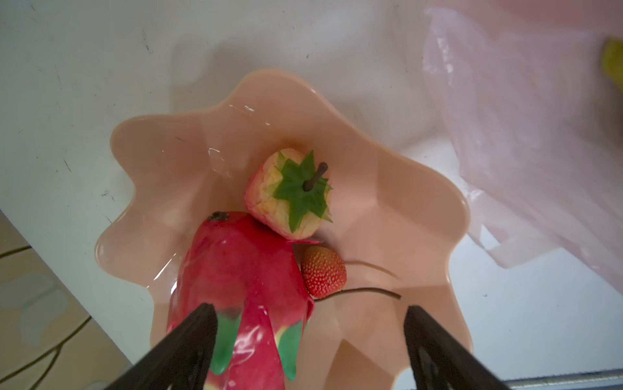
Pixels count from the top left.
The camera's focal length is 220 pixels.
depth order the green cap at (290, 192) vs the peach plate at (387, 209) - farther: The peach plate.
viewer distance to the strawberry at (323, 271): 16.5 cm.
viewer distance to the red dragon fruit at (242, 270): 12.2 cm.
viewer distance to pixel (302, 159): 12.6 cm.
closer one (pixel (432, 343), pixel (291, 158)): Pixel (432, 343).
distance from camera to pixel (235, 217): 13.8 cm.
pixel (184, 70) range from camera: 16.8 cm.
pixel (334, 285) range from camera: 16.5 cm.
